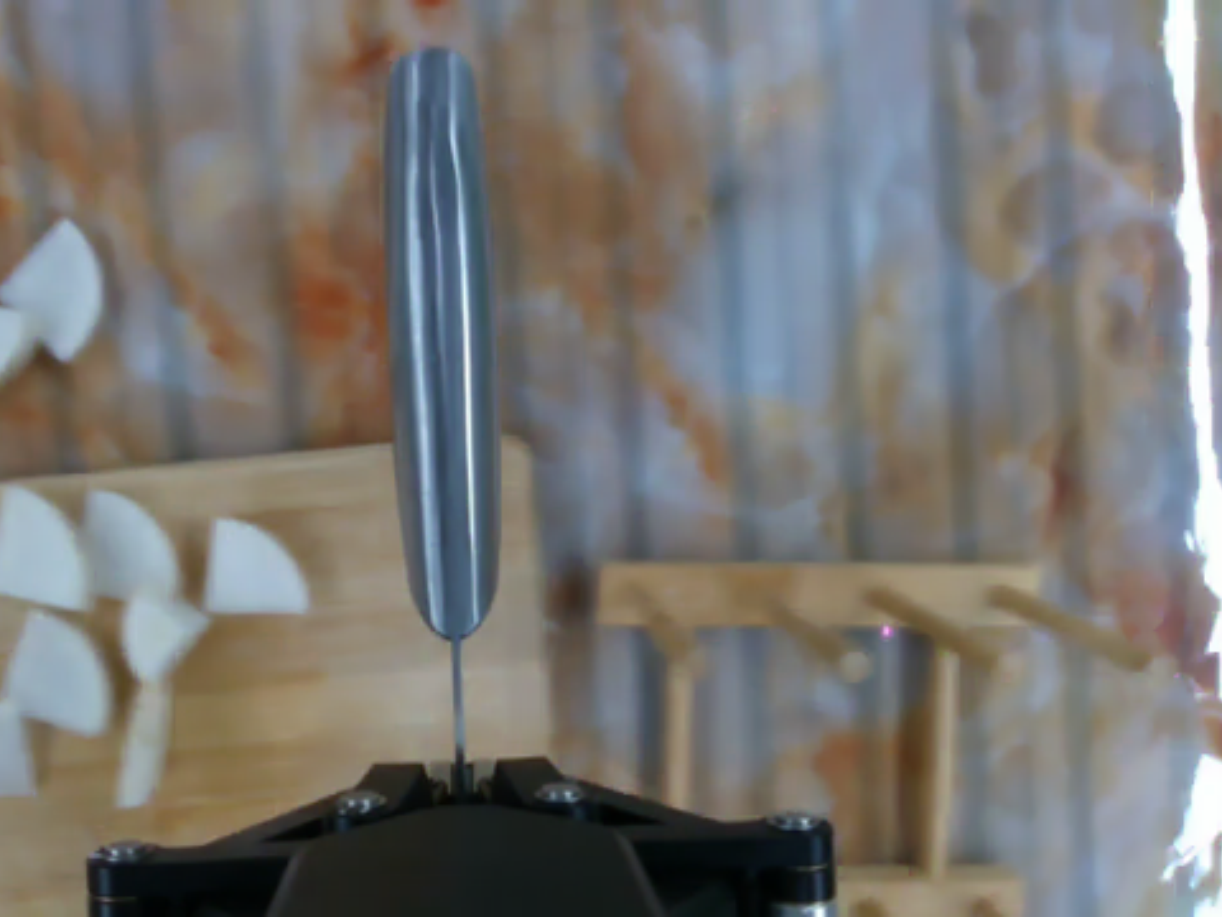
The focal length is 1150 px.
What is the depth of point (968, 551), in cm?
42.4
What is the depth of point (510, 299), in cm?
41.0
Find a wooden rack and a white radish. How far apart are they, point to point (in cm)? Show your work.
Wooden rack: pixel (955, 602), depth ~ 41.2 cm
White radish: pixel (34, 559), depth ~ 38.4 cm
Gap in the image plane ~ 31.9 cm
Depth gap = 41.2 - 38.4 = 2.8 cm
Straight-line distance = sqrt(gap in the image plane**2 + depth gap**2) = sqrt(31.9**2 + 2.8**2) = 32.0 cm
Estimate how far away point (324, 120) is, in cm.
40.3
